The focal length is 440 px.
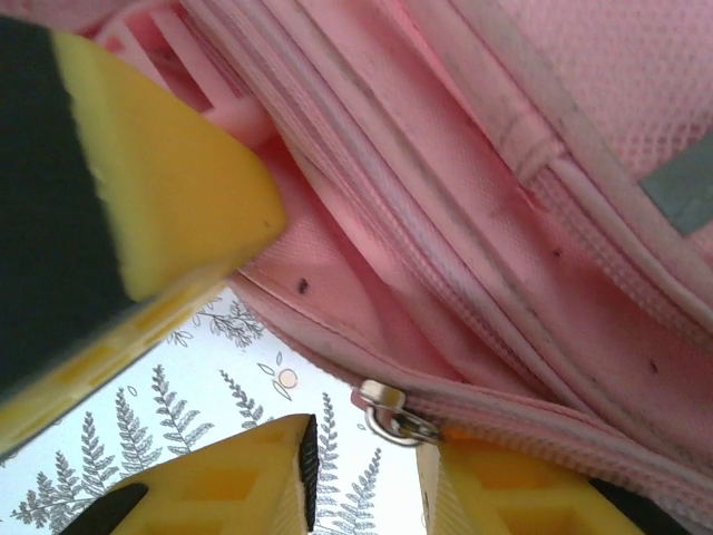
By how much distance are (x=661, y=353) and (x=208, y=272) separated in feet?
0.25

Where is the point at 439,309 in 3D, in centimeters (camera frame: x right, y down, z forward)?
(1.5, 0.8, 8.1)

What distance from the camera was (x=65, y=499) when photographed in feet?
0.59

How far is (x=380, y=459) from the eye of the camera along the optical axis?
0.16 m

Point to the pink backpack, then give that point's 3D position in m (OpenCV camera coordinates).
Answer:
(468,223), at (0.019, -0.008, 0.078)

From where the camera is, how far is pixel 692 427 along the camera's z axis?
0.242ft

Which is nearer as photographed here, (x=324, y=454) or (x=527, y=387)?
(x=527, y=387)

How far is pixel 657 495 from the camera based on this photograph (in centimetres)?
6.1

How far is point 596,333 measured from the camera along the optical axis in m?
0.07

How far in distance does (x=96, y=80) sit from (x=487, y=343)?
71 millimetres

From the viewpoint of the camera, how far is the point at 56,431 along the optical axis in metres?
0.18

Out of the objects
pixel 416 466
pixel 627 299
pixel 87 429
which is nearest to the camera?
pixel 627 299

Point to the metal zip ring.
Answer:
[392, 420]

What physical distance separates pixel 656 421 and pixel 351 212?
0.213 ft

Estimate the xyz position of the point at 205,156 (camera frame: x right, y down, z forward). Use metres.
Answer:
(-0.024, -0.017, 0.067)

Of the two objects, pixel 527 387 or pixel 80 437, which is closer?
pixel 527 387

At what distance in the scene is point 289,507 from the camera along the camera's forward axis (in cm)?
6.7

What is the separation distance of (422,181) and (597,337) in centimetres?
4.1

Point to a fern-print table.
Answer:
[167,401]

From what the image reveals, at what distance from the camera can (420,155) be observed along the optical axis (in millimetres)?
80
